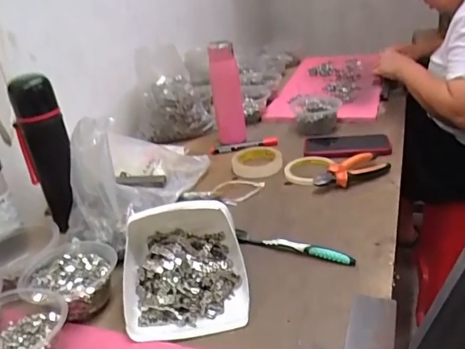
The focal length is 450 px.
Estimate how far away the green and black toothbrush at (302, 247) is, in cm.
63.2
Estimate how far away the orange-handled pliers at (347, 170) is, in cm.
79.4
